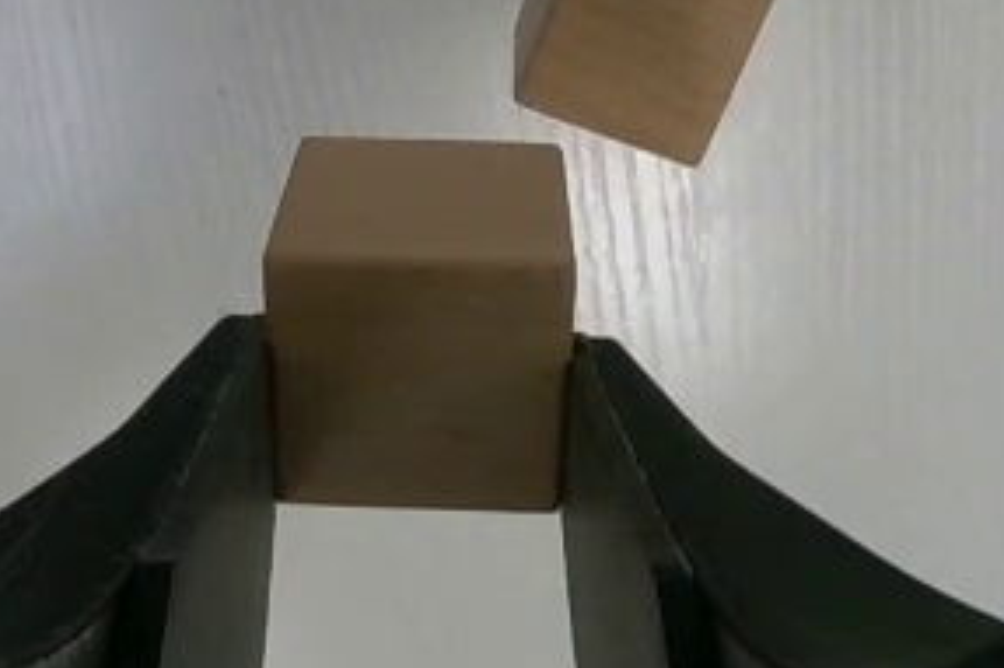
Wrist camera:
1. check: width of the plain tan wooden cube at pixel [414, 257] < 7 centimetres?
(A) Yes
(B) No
A
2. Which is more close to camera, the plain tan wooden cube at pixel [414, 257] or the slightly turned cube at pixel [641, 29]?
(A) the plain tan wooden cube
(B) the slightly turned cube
A
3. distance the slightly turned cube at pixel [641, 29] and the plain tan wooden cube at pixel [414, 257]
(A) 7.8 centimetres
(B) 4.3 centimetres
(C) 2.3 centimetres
A
